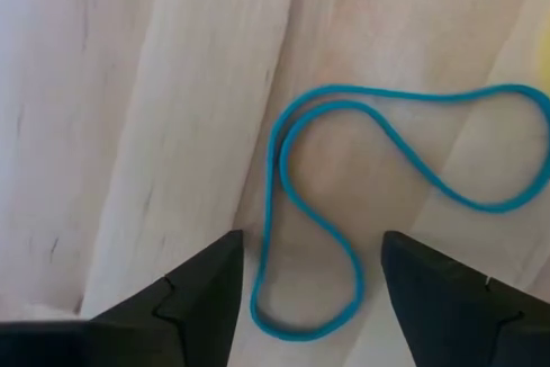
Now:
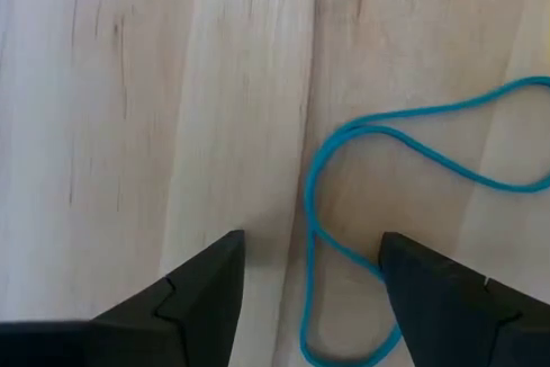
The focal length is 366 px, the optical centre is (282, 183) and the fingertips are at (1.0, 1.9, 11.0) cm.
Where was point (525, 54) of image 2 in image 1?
[513, 60]
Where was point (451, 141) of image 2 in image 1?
[421, 132]
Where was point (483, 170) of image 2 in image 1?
[445, 174]
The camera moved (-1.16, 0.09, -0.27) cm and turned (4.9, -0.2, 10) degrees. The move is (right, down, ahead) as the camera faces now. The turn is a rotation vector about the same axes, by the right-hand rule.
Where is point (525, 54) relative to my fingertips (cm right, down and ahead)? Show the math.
Same point in image 1: (513, 60)
Lens distortion: small
Without the rotation = (513, 60) rotated by (-4.9, 0.2, -10) degrees = (487, 57)
Disparity in x = 487 - 525 = -38 px
Pixels from centre = 487 - 282 = 205 px
Depth = (focal length * move right - pixels from centre * move ahead) / disparity = (366 * (-1.16) - 205 * (-0.27)) / (-38) = (-424.56 - (-55.35)) / (-38) = -369.21 / (-38) = 9.7 cm
Right of the camera = (x - centre x) * depth / focal length = (525 - 282) * 9.7 / 366 = 6.4 cm
Down from the camera = (y - centre y) * depth / focal length = (54 - 183) * 9.7 / 366 = -3.4 cm
Offset = (right, down, depth) - fingertips = (6.4, -3.4, 9.7) - (1.0, 1.9, 11.0) = (5.4, -5.3, -1.3) cm
If I closed now, would that point be between the fingertips? no
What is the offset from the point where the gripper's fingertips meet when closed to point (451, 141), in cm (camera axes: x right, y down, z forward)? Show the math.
Same point in image 1: (421, 132)
Lens distortion: small
Without the rotation = (421, 132) rotated by (-4.9, 0.2, -10) degrees = (413, 140)
Disparity in x = 413 - 451 = -38 px
Pixels from centre = 413 - 282 = 131 px
Depth = (focal length * move right - pixels from centre * move ahead) / disparity = (366 * (-1.16) - 131 * (-0.27)) / (-38) = (-424.56 - (-35.37)) / (-38) = -389.19 / (-38) = 10.2 cm
Right of the camera = (x - centre x) * depth / focal length = (451 - 282) * 10.2 / 366 = 4.7 cm
Down from the camera = (y - centre y) * depth / focal length = (141 - 183) * 10.2 / 366 = -1.2 cm
Offset = (right, down, depth) - fingertips = (4.7, -1.2, 10.2) - (1.0, 1.9, 11.0) = (3.7, -3.1, -0.8) cm
If I closed now, would that point be between the fingertips? no
